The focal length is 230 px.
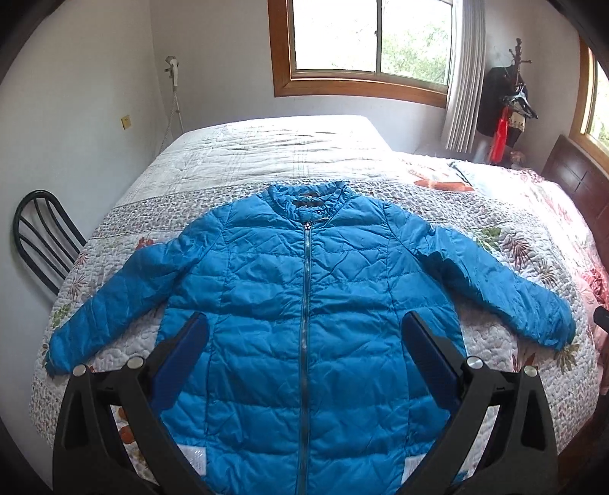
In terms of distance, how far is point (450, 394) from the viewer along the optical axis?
0.063m

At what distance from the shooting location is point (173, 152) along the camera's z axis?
0.920m

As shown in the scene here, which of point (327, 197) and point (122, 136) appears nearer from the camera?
point (327, 197)

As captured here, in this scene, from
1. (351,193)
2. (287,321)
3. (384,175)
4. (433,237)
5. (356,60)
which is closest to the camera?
(287,321)

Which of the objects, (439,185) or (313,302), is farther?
(439,185)

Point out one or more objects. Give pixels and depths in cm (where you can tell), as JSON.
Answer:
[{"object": "black chair", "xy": [41, 236]}, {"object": "blue quilted jacket", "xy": [304, 304], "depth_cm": 32.2}, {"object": "coat rack", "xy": [510, 99]}]

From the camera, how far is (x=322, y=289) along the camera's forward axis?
13.39 inches

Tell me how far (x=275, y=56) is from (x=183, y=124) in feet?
3.201

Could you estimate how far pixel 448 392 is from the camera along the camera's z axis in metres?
0.064

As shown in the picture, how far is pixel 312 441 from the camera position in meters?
0.200

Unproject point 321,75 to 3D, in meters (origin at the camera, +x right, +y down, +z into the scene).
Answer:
(0.131, -1.402, 1.506)

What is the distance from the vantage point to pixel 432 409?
0.205 meters

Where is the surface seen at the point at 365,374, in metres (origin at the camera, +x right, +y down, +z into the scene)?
(0.074, 0.153, 0.251)

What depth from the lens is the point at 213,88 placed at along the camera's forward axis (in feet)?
4.767

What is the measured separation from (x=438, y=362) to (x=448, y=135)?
7.297 feet

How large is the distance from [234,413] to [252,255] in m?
0.250

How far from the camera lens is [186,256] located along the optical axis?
1.218 feet

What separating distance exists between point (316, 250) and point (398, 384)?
24.8cm
